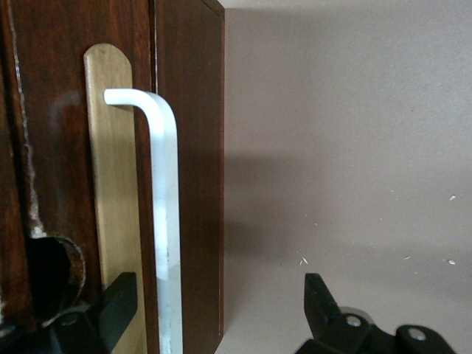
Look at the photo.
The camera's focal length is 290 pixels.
Query: Is the white U-shaped handle at pixel (158,110) on the gripper's right or left side? Reply in plain English.
Result: In this image, the white U-shaped handle at pixel (158,110) sits on the gripper's left.
Query: Does the hand have to go higher or lower in its camera image to point at the white U-shaped handle at pixel (158,110)? Reply in plain English.
Result: To aim directly at the white U-shaped handle at pixel (158,110), the end effector must shift, in its own camera frame, up.
